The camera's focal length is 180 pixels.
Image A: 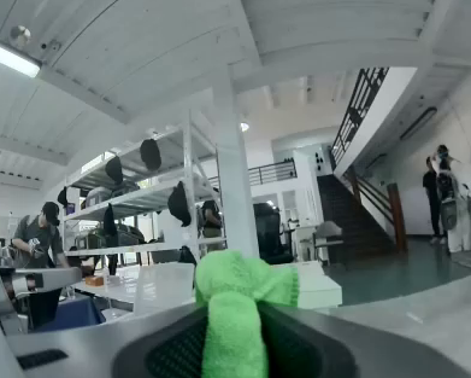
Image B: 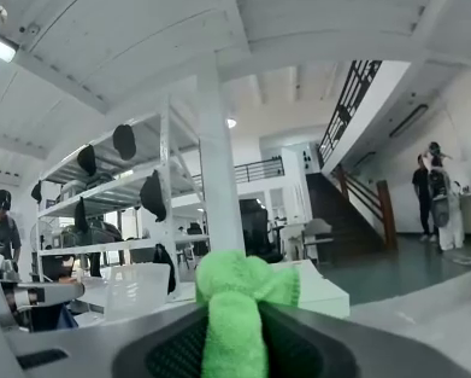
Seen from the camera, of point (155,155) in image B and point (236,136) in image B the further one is point (236,136) in image B.
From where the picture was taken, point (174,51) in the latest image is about 1.63 m away.
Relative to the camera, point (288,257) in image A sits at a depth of 1.72 m.
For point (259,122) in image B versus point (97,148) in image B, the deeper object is point (259,122) in image B.
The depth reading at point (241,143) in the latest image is 6.82 m.
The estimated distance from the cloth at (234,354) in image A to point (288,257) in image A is 1.85 m.
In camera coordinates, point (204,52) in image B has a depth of 1.72 m.
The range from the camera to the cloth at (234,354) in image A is 0.06 m.
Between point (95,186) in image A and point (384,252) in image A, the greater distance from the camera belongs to point (384,252) in image A.
